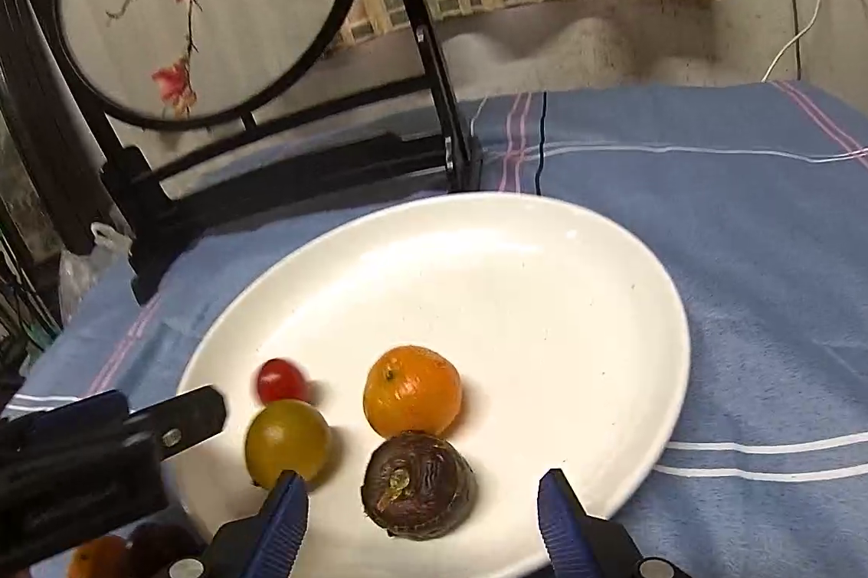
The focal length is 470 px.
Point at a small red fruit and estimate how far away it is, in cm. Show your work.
Pixel: (280, 378)
Opposite edges: (254, 382), (307, 380)
Span in pixels = √((307 - 254)² + (382 - 380)²) = 53 px
Real span ≈ 2.7 cm
Depth = focal length · real span / span in pixels = 470 · 2.7 / 53 = 23.9 cm
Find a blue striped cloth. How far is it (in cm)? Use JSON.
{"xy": [805, 298], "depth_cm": 19.8}
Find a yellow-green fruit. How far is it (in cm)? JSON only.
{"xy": [288, 441], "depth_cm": 18.6}
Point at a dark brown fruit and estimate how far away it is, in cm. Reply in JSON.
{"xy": [420, 485], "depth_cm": 16.4}
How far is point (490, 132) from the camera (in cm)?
44.1
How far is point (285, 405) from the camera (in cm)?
19.6
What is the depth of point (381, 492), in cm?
16.8
